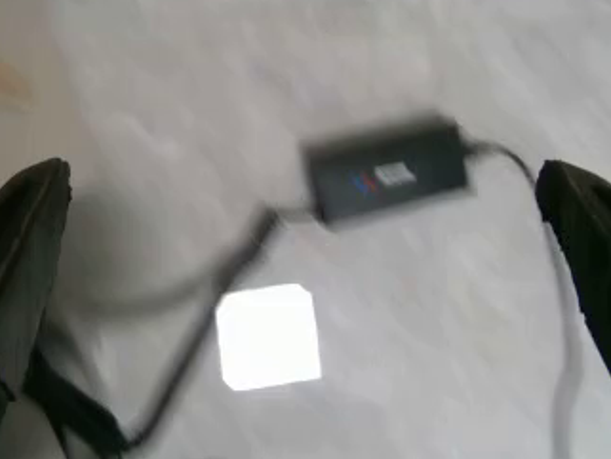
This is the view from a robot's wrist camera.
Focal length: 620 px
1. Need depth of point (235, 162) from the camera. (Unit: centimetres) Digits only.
79.5
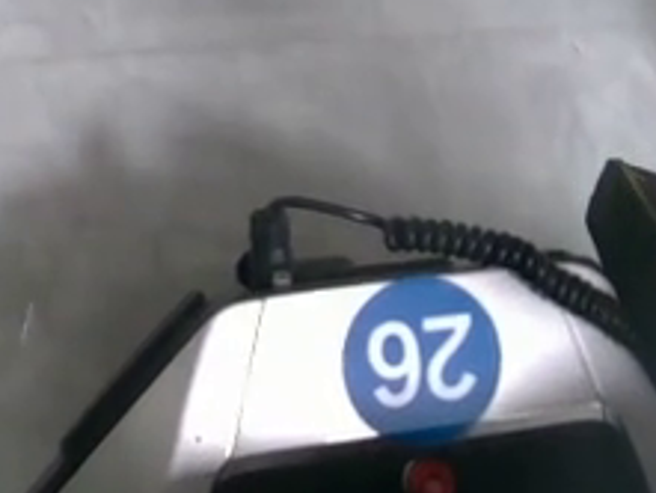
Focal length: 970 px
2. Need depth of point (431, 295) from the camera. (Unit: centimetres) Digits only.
56.9
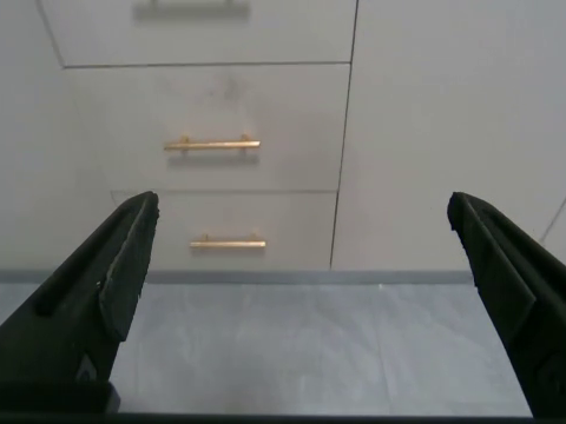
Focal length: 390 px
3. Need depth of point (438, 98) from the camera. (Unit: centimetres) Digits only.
57.1
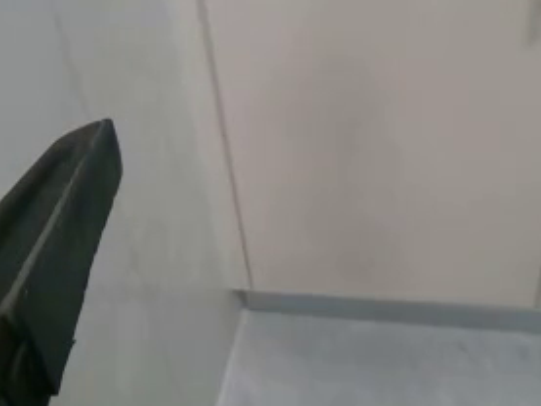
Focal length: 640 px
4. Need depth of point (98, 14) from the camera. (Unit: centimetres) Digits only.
56.8
